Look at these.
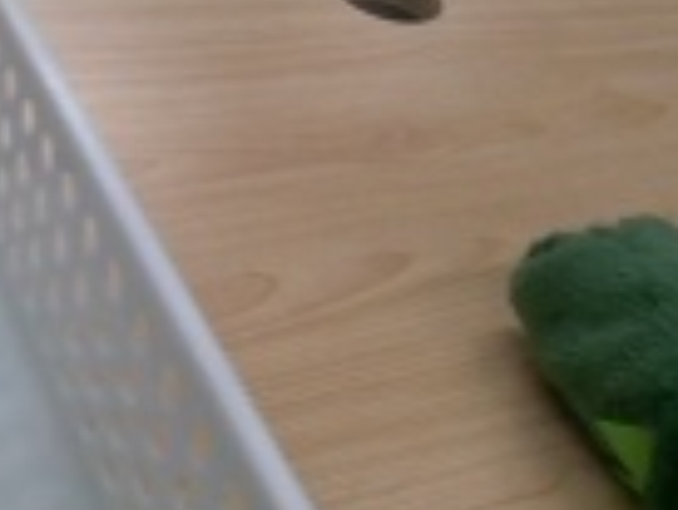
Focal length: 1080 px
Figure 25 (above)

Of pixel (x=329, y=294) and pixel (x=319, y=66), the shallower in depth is pixel (x=329, y=294).
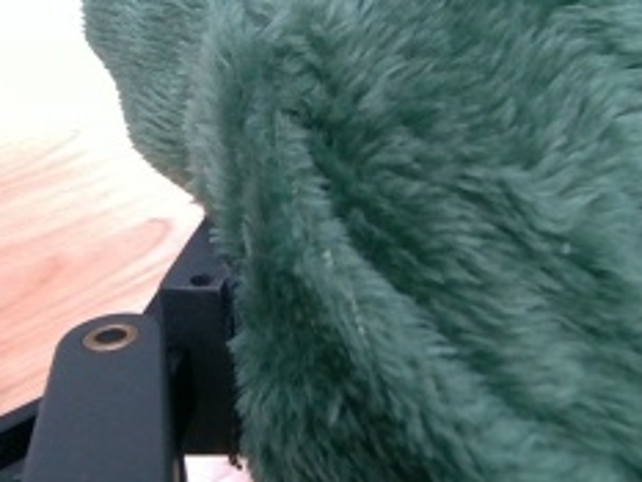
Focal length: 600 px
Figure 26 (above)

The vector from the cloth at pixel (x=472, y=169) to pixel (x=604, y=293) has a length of 1.9 centimetres.
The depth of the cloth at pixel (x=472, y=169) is 6.4 centimetres.
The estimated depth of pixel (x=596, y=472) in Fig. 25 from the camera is 30.9 centimetres.
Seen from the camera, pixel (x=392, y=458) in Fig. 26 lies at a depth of 6.3 centimetres.
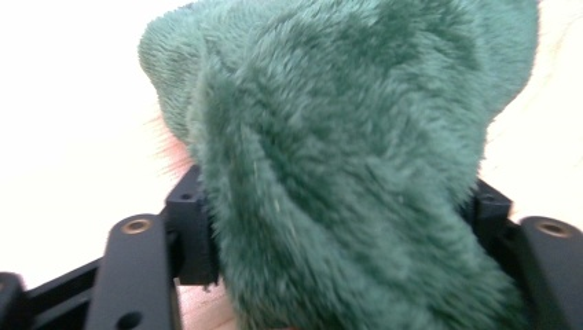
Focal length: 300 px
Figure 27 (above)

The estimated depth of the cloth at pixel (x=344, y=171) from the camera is 6.4 centimetres.
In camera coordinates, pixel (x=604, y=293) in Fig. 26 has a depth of 6.2 centimetres.
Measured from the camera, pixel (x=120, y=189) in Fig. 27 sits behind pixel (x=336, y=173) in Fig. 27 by 5.6 centimetres.
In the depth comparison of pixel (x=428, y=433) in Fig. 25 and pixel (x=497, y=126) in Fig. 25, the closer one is pixel (x=428, y=433) in Fig. 25.
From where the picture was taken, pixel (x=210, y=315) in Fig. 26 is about 8.0 centimetres away.
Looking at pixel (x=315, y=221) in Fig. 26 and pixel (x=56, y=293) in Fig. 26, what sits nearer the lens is pixel (x=315, y=221) in Fig. 26.
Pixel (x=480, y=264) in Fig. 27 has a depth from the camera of 6.1 centimetres.
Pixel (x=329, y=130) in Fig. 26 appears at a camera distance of 6.8 centimetres.
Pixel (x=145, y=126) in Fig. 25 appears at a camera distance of 38.5 centimetres.
